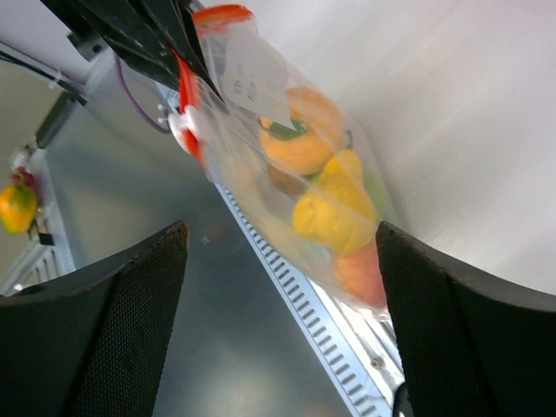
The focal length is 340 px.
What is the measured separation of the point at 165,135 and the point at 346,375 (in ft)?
1.427

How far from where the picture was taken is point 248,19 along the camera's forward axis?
236 mm

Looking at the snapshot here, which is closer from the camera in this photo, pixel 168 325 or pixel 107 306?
pixel 107 306

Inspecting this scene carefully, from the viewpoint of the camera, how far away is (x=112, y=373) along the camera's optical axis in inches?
3.43

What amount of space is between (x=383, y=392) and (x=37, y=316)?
1.161ft

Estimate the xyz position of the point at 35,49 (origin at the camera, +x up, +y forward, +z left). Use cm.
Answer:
(28.6, 59.4, 43.7)

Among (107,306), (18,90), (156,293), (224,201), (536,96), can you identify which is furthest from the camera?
(18,90)

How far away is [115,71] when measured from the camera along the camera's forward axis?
25.50 inches

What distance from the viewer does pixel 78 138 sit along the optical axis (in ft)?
2.159

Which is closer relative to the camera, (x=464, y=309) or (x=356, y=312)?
(x=464, y=309)

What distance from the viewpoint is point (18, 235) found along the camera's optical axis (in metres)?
0.687

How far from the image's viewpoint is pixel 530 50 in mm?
335

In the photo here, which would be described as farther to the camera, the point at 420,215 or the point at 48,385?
the point at 420,215

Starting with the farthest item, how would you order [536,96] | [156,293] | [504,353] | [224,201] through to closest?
[224,201] → [536,96] → [156,293] → [504,353]

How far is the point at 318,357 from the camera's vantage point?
1.260ft

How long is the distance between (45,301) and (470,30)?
45.1 cm

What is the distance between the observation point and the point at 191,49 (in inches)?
7.42

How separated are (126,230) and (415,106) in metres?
0.463

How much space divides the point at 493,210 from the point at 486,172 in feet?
0.128

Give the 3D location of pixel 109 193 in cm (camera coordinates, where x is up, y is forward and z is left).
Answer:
(3.1, 58.2, 29.7)

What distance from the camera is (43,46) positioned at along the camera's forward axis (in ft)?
1.960

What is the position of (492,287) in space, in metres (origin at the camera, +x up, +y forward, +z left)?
(-0.017, 0.077, -0.048)

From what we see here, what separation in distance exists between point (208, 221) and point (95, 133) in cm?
32.4
